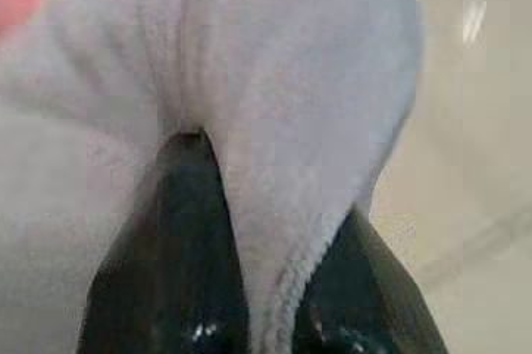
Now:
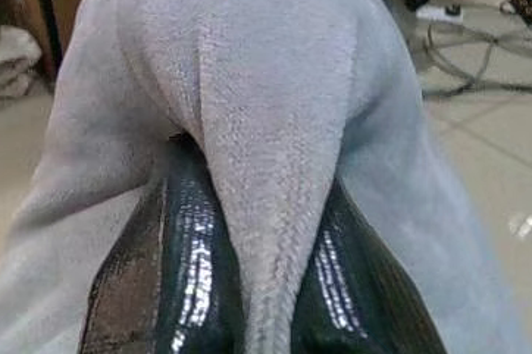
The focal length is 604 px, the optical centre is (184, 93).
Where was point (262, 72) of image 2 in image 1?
moved
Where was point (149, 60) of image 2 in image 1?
moved
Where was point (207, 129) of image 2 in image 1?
moved
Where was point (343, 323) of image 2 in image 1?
on the gripper
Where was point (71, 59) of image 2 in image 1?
moved
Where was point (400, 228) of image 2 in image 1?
moved
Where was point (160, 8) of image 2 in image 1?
moved
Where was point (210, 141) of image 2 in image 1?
moved
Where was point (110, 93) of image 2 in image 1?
moved
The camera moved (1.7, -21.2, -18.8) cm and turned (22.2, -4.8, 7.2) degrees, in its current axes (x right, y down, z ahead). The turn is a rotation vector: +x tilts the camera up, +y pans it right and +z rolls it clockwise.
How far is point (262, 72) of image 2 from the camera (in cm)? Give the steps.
In image 1: it moved, so can't triangulate
Depth by eye ≈ 7.5 cm
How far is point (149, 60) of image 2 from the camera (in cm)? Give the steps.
In image 1: it moved, so can't triangulate
Depth by eye ≈ 9.0 cm
